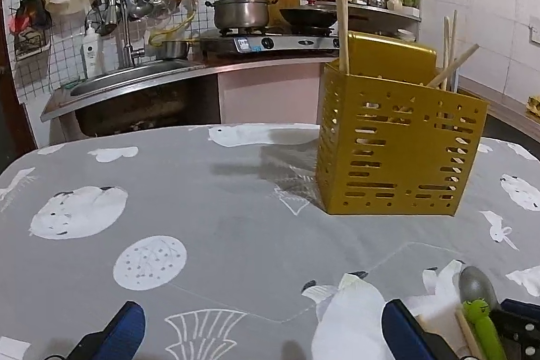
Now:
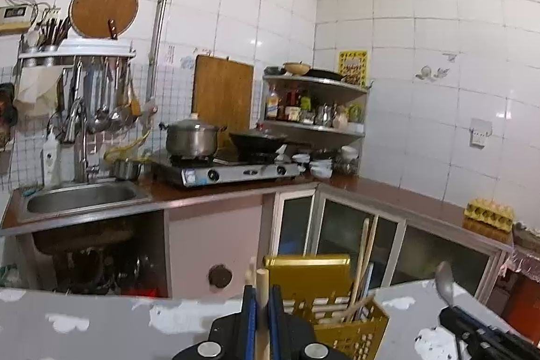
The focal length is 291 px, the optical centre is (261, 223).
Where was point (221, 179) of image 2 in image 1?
[275, 47]
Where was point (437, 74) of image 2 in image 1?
out of view
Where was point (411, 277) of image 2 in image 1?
hidden
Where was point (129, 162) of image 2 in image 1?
[176, 42]
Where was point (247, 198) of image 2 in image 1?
[304, 67]
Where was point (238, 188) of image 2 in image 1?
[295, 56]
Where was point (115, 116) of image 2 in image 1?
[157, 0]
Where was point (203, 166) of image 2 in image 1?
[255, 35]
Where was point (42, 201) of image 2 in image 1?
[86, 87]
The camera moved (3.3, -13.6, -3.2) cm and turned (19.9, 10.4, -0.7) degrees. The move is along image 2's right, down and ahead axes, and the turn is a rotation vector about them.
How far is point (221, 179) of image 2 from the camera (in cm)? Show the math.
In image 1: (275, 47)
Lens distortion: too large to triangulate
Depth by eye: about 124.0 cm
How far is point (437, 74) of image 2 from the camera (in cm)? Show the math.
In image 1: out of view, so can't triangulate
Depth by eye: about 144.0 cm
